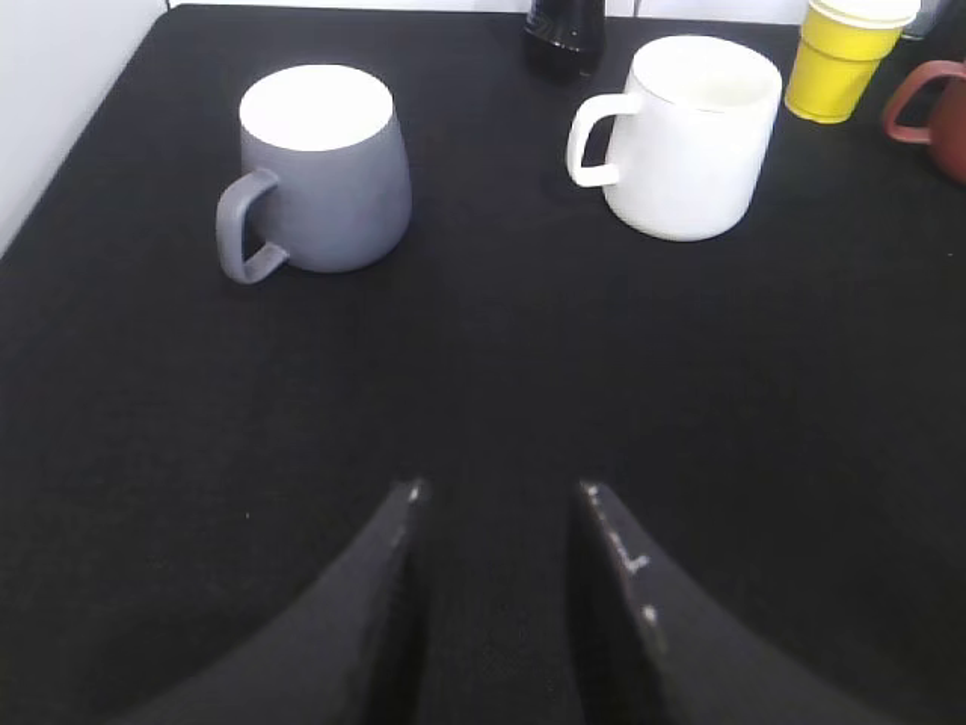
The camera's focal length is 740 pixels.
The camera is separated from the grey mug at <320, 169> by 34.3 cm.
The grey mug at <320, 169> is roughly 8.4 cm across.
